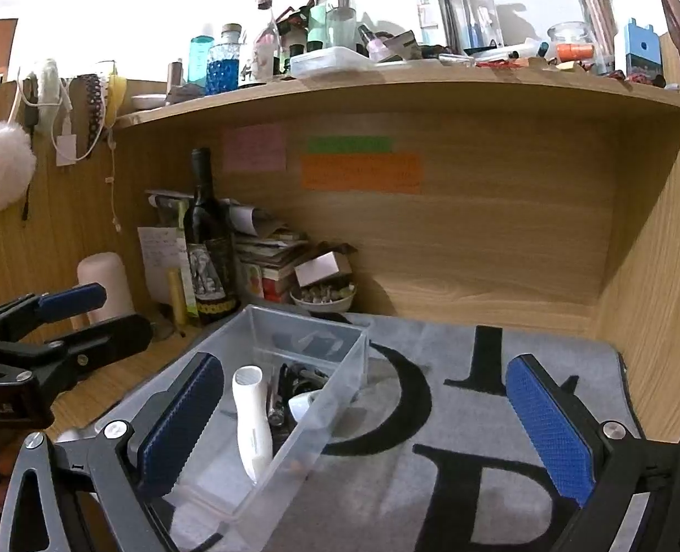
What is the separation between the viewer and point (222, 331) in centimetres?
38.1

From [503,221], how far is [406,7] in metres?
0.383

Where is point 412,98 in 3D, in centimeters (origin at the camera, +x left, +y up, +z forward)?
(-8.3, 21.0, 35.6)

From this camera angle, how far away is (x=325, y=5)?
1.223 feet

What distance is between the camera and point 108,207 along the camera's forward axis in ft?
1.534

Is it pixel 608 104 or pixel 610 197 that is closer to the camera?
pixel 608 104

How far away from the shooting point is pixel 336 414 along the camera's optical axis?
0.331 m

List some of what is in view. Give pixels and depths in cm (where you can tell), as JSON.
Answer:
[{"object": "clear plastic bin", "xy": [342, 362]}, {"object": "wine bottle", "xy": [210, 252], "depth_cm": 46.3}]

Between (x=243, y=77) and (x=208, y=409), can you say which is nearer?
(x=208, y=409)

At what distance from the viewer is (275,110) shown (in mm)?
434

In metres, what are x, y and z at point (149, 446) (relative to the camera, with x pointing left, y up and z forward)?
(0.047, -0.041, 0.065)

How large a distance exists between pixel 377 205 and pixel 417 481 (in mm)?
418

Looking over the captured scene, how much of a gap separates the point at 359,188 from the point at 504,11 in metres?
0.398

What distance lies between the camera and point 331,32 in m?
0.373

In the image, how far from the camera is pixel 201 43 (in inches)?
17.35

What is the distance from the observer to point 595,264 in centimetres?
43.3

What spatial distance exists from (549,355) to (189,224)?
0.544 m

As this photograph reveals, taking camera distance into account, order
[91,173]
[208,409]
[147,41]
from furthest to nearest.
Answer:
[147,41] > [91,173] > [208,409]
